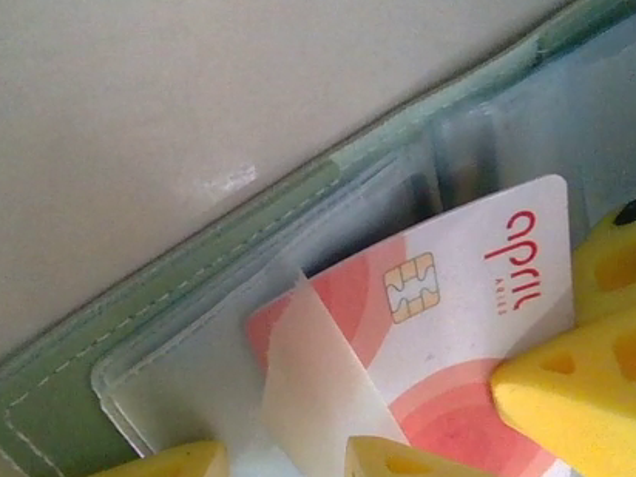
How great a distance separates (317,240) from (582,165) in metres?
0.066

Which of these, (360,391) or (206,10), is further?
(360,391)

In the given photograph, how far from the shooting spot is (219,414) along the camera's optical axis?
9.0cm

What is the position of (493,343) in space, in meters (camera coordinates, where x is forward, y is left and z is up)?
(0.112, -0.031, -0.019)

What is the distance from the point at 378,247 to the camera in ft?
0.304

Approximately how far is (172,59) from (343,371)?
0.055m

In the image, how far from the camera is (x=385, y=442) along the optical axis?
3.44 inches

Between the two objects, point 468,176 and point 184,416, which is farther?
point 468,176

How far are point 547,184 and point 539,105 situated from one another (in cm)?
2.1

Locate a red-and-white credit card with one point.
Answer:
(456, 335)

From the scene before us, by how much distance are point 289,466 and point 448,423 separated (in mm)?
33

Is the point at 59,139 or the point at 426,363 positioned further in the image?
the point at 426,363

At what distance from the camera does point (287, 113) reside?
0.084 m

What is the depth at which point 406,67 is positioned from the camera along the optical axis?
94 millimetres

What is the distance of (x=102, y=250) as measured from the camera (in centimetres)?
7.4

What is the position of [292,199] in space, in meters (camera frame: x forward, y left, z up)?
(0.088, 0.004, 0.006)

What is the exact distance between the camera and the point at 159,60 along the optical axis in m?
0.070

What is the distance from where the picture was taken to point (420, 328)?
0.339ft
